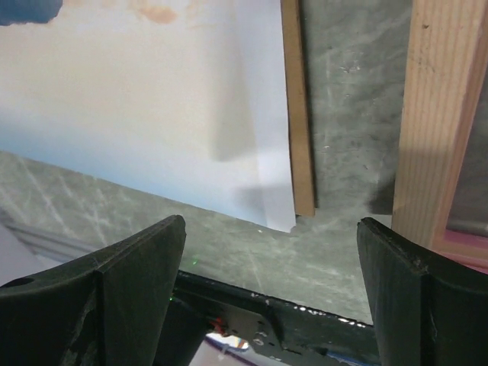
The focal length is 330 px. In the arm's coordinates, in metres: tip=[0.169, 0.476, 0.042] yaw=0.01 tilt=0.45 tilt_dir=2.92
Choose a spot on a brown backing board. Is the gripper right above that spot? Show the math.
Brown backing board: pixel (294, 62)
Going straight down, the gripper lands at: (292, 188)
Offset right in the image ≈ 0.000 m
Offset up in the image ≈ 0.065 m
Image right, in the arm's axes = (cos(yaw), sin(yaw)) = (cos(0.01), sin(0.01)) = (1.000, 0.010)
Image up, in the arm's axes = (-sin(yaw), cos(yaw)) = (-0.010, 1.000)
Move = offset right × image right + offset up × image up = 0.000 × (1.000, 0.010) + 0.065 × (-0.010, 1.000) = (-0.001, 0.065) m
Goal = tip + move = (0.169, 0.476) + (-0.001, 0.065) = (0.168, 0.541) m
Distance to move = √((-0.001)² + 0.065²) = 0.065 m
Lined up (within 0.02 m)? 0.065 ≥ 0.02, so no
